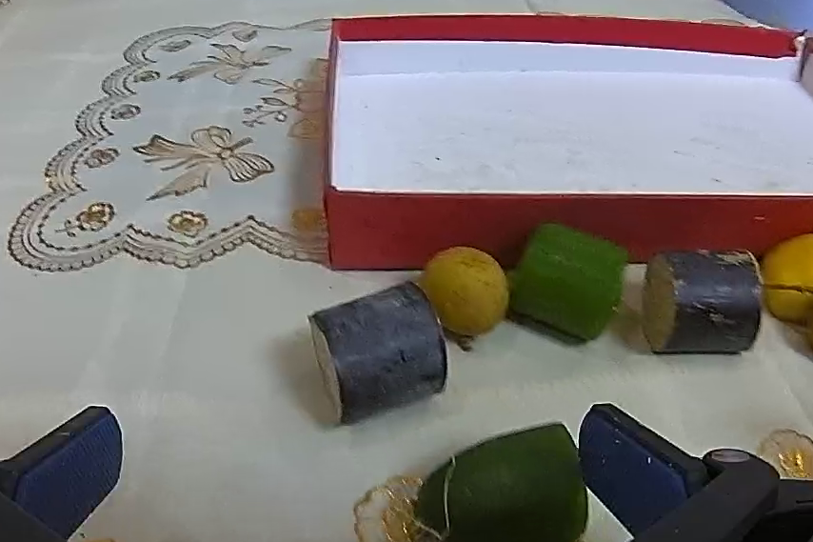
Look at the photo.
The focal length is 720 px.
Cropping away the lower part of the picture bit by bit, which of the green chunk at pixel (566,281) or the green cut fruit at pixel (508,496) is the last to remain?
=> The green chunk.
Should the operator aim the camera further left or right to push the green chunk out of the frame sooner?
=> Left.
